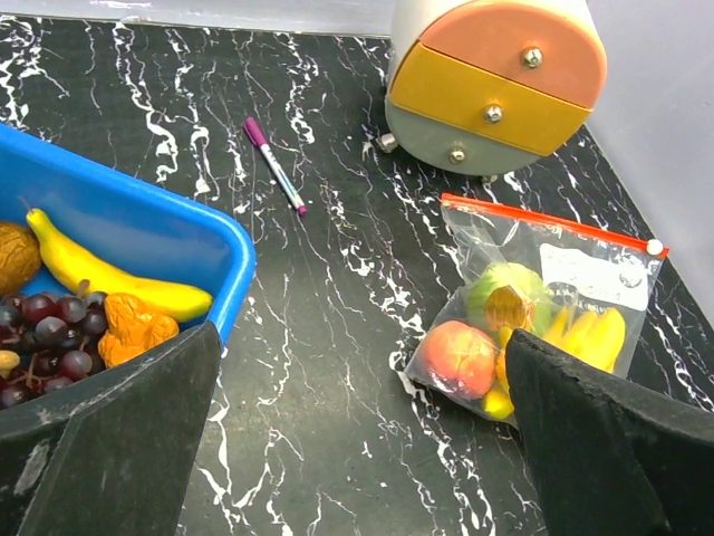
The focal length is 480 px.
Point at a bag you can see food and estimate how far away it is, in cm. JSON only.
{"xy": [560, 276], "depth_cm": 49.6}
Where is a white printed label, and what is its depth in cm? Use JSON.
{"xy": [606, 281], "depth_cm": 51.8}
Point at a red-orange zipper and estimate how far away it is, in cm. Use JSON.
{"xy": [452, 200], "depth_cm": 51.1}
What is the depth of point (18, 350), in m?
0.347
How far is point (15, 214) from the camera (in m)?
0.397
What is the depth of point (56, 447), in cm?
7.2
